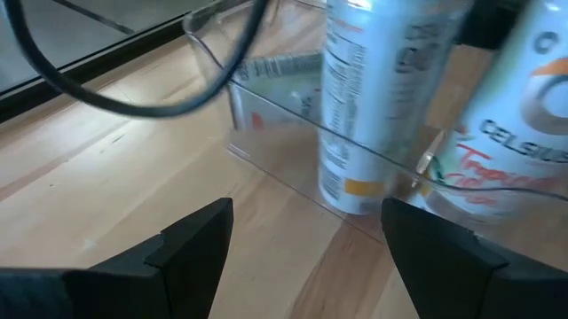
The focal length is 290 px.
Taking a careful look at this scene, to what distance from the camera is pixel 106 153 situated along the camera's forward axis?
253 mm

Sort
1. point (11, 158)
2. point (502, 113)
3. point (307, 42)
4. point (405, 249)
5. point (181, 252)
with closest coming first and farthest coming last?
point (181, 252), point (405, 249), point (502, 113), point (11, 158), point (307, 42)

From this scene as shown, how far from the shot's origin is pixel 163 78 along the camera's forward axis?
0.331 metres

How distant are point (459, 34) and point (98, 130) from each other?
0.968ft

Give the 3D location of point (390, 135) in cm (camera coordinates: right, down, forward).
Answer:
(5.3, -1.4, 14.5)

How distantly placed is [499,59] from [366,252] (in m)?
0.138

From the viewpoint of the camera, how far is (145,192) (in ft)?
0.743

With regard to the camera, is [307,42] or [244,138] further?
[307,42]

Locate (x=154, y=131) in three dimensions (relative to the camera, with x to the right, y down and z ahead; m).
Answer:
(-0.125, -0.029, 0.273)

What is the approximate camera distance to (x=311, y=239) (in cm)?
20.5

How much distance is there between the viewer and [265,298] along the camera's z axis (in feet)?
0.583

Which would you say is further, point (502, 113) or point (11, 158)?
point (11, 158)

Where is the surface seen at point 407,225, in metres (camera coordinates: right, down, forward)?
(0.037, 0.020, 0.088)

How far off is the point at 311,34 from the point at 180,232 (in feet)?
1.322

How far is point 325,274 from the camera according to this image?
18.9cm

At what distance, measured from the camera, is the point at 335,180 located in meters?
0.185

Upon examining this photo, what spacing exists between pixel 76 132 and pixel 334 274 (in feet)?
0.863

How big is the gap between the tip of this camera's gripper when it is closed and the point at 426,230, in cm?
4.2

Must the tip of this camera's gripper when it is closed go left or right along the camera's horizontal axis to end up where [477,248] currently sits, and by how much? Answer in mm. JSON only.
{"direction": "right", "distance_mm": 35}

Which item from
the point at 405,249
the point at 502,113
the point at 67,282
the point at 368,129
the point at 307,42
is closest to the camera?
the point at 67,282

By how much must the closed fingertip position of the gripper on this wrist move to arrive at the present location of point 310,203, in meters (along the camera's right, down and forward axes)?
(0.009, 0.013, 0.115)

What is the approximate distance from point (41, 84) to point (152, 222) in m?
0.213

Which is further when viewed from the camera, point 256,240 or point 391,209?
point 256,240

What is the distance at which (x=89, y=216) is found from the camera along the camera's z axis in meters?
0.211

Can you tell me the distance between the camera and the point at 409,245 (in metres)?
0.087

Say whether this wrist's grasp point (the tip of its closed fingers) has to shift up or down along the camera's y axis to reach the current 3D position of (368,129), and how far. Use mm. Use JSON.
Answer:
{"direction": "up", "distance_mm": 35}

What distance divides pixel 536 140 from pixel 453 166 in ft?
0.127
